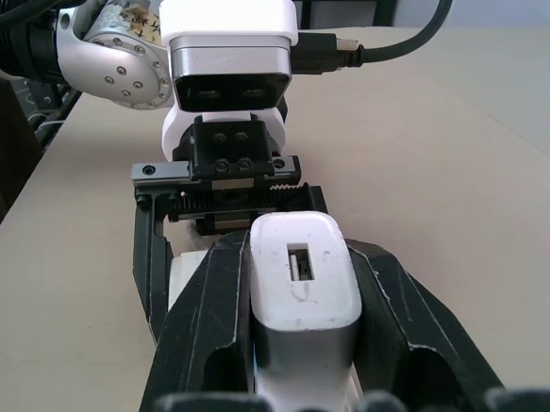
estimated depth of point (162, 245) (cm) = 15.4
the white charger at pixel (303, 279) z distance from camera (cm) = 8.1
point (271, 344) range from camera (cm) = 7.4
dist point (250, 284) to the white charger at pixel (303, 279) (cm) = 1.2
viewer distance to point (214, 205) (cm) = 18.5
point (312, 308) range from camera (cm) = 7.4
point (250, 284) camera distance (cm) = 7.6
